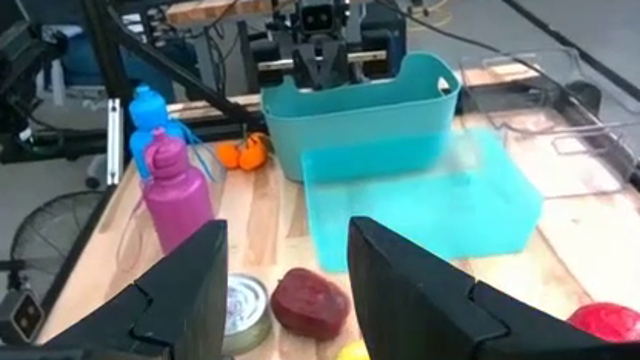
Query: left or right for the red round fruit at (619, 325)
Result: right
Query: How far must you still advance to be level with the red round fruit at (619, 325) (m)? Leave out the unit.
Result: 0.216
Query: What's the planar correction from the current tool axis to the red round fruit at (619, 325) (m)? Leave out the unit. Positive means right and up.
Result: [0.273, -0.196]
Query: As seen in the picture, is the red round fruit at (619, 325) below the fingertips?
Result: yes
